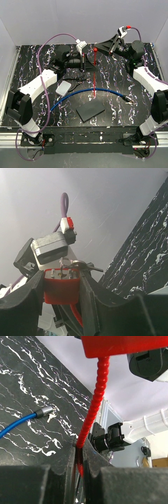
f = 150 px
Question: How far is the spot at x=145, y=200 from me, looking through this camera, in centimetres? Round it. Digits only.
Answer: 80

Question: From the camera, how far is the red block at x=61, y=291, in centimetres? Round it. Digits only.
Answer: 13

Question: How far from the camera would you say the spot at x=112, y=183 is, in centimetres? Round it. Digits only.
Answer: 75

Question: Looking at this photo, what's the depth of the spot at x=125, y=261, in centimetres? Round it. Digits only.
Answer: 72

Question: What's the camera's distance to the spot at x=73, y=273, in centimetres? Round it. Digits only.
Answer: 14

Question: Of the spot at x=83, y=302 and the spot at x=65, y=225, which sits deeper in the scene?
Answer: spot at x=65, y=225

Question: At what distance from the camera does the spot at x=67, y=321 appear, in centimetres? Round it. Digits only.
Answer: 22

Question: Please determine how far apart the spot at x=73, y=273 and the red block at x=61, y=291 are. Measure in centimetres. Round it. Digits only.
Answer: 2

